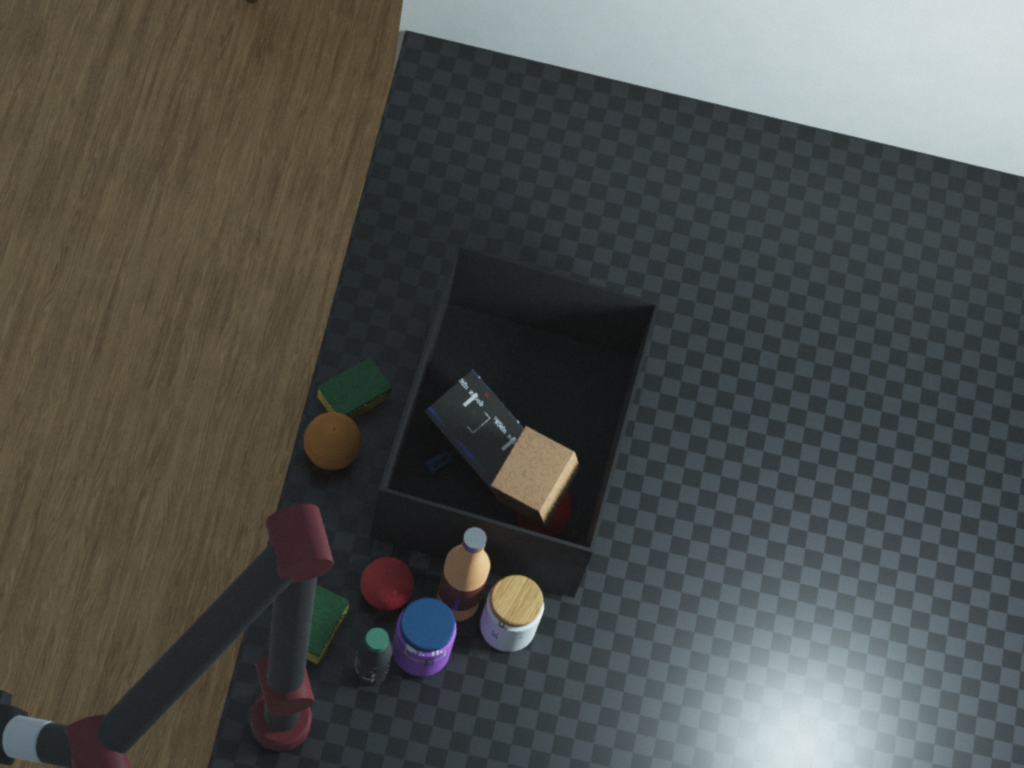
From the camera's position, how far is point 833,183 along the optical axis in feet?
11.82

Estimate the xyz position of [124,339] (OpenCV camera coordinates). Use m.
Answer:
(-0.732, -0.084, 4.355)

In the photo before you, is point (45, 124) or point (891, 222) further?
point (45, 124)

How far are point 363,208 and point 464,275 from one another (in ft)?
0.77

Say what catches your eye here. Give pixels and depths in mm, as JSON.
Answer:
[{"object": "sponge", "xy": [355, 390], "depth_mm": 3306}]

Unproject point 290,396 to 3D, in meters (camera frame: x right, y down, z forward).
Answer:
(-0.418, 0.024, 4.345)

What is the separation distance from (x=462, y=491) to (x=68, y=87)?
1698 millimetres

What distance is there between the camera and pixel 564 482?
3.17m

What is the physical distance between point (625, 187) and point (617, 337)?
0.957 ft

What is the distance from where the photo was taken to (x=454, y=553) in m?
3.07

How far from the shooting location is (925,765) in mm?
3197

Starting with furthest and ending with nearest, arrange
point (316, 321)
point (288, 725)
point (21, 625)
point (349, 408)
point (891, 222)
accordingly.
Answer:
point (316, 321) > point (21, 625) > point (891, 222) > point (349, 408) > point (288, 725)

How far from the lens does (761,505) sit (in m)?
3.34

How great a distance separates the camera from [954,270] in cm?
356.0

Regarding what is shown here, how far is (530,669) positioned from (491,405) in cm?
37.3

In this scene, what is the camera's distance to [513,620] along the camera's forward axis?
3.10 metres

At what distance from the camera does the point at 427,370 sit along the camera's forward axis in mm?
3369

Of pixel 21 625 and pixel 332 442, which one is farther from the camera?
pixel 21 625
